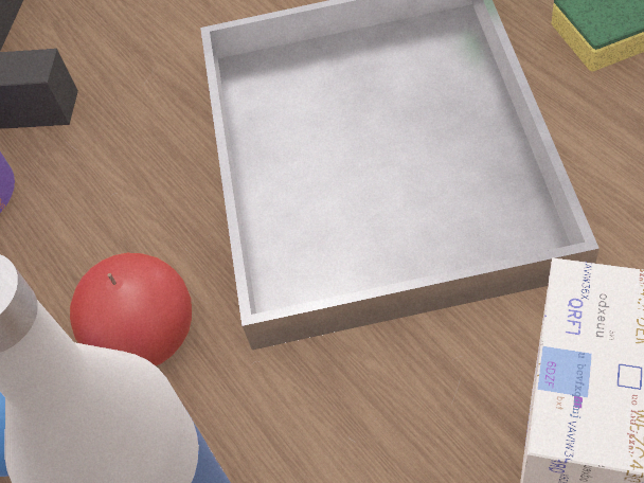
Q1. So how far away from us is pixel (525,379) in this picture?
A1. Approximately 57.5 cm

Q2. Guess how far the box at (21,89) is from the lens.
A2. Approximately 72.2 cm

Q3. Find out if the tray at (382,162) is farther than 30 cm from the camera
Reply YES or NO.
A3. YES

Q4. Is pixel (101,244) further away from the camera than the bottle at (70,395)? Reply YES or NO.
A4. YES

Q5. What's the spatial distance between the tray at (382,162) and the sponge at (624,20)?
A5. Approximately 22.1 cm

Q6. Estimate the true distance between pixel (83,133) and the bottle at (70,395).
A6. Approximately 44.8 cm

Q7. How far is the box at (21,89) located from pixel (52,58)?
A7. Approximately 3.5 cm

